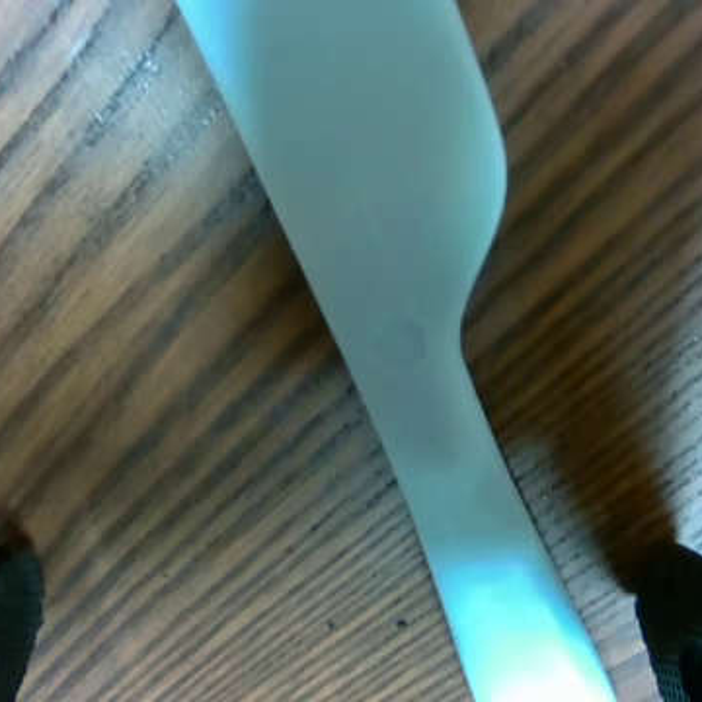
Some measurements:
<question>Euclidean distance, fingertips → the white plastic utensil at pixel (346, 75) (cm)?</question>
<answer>7.0 cm away.</answer>
